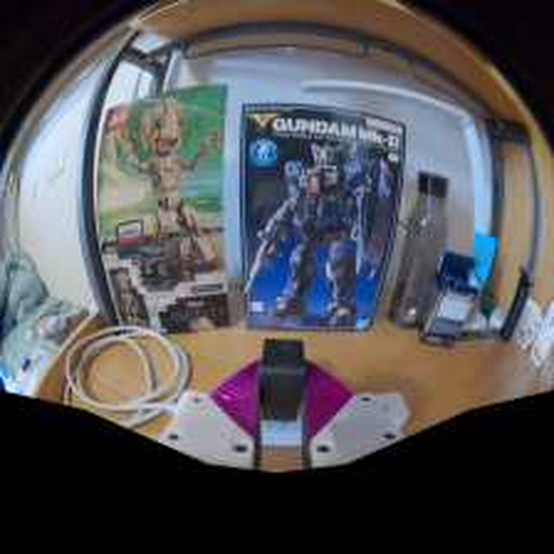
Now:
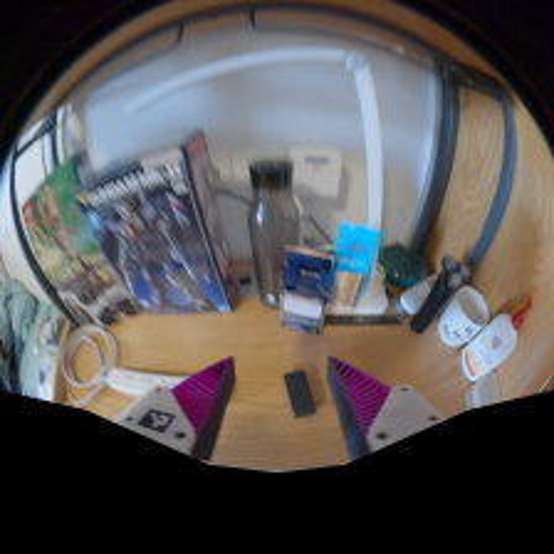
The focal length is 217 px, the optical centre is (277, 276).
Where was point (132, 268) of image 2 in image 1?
[281, 240]
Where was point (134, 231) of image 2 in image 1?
[321, 184]
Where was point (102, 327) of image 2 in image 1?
[161, 333]
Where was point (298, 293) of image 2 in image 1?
[457, 289]
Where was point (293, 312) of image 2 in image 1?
[444, 316]
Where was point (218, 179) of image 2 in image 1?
hidden
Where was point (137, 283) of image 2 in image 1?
[273, 267]
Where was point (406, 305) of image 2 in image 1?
[496, 321]
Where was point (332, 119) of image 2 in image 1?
[437, 166]
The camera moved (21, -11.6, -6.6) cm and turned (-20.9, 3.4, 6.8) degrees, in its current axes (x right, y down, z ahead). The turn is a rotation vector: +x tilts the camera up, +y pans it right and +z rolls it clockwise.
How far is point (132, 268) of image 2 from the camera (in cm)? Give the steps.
Match in image 1: (281, 240)
Lens distortion: too large to triangulate
Estimated depth ≈ 28.7 cm
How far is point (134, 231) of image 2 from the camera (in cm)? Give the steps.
Match in image 1: (321, 184)
Lens distortion: too large to triangulate
Estimated depth ≈ 23.7 cm
